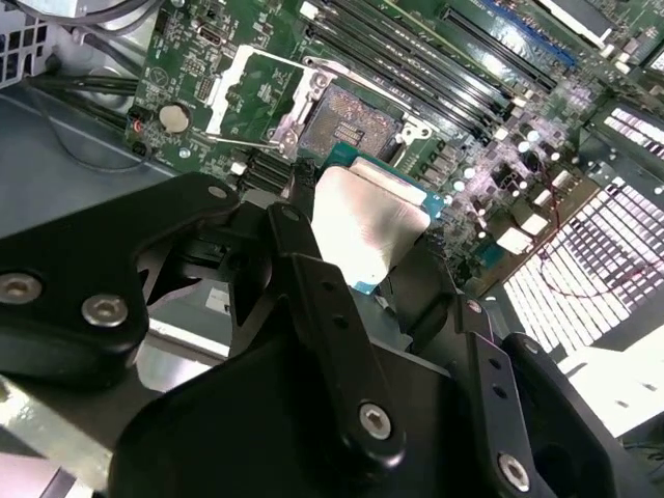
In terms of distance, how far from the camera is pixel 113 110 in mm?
308

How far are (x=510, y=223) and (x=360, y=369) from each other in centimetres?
28.1

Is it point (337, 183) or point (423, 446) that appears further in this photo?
point (337, 183)

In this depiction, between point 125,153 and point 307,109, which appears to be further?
point 125,153

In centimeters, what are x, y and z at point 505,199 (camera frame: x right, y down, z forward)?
(13.9, -3.7, 32.5)

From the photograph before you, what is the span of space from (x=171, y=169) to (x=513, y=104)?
252mm

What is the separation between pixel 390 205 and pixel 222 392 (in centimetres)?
9.6

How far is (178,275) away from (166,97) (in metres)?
0.229

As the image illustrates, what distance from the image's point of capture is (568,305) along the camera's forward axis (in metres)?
0.265

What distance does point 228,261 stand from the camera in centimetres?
10.4

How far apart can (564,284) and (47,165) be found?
344 mm

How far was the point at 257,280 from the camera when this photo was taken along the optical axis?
10.7 centimetres

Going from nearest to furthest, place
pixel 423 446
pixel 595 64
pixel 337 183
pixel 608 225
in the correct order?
1. pixel 423 446
2. pixel 337 183
3. pixel 595 64
4. pixel 608 225

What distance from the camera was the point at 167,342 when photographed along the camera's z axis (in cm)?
20.8

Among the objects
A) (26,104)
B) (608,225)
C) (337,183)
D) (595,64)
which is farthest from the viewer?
(26,104)

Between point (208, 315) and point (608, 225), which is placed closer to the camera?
point (208, 315)

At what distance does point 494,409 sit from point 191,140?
0.284 meters

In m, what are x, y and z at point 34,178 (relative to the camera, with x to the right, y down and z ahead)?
(-0.177, -0.041, 0.244)

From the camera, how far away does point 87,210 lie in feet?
0.253

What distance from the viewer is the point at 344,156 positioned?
136 millimetres

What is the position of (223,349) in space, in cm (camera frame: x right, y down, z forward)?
(-5.5, 5.2, 21.1)

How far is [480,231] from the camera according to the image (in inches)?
13.27

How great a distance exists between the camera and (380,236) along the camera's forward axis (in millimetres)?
151
